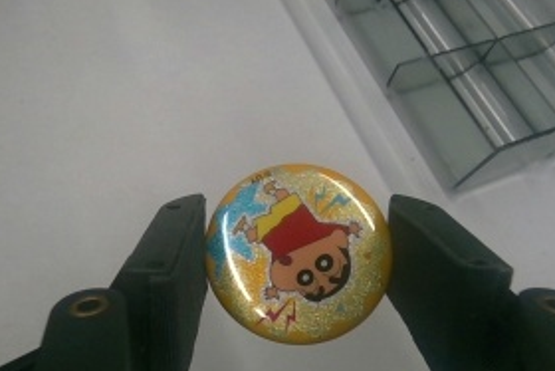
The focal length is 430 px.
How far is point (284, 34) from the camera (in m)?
0.235
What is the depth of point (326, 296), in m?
0.082
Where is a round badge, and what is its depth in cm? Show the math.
Position in the image: (296, 237)
Opposite edges: (207, 253), (389, 253)
Size in the image = 389 - 207 = 182 px
Physical size ≈ 3.6 cm
Distance = focal length × physical size / size in the image = 430 × 3.6 / 182 = 8.5 cm
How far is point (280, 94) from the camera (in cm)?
21.8
